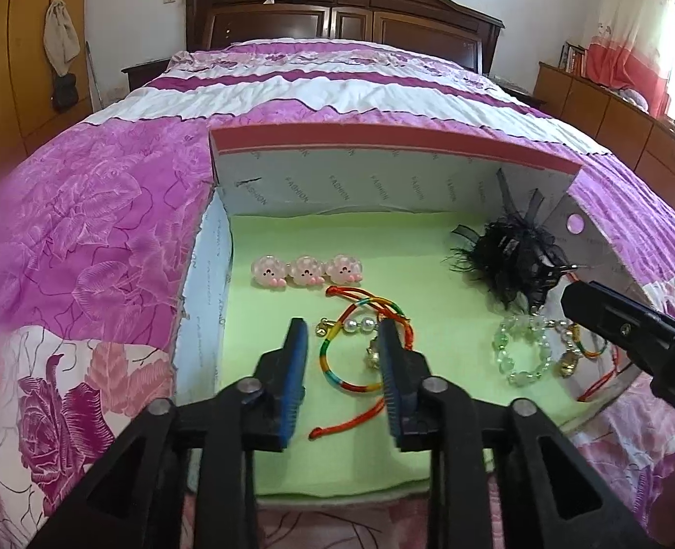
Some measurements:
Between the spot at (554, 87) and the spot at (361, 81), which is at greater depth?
The spot at (554, 87)
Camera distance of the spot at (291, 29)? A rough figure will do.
~127 centimetres
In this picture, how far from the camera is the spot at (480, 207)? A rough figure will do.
~21 centimetres
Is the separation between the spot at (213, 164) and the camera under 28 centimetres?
Yes
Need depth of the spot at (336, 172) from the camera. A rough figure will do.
~17 centimetres
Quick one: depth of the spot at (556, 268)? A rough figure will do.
~16 centimetres
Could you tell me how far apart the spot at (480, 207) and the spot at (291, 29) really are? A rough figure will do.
~175 centimetres
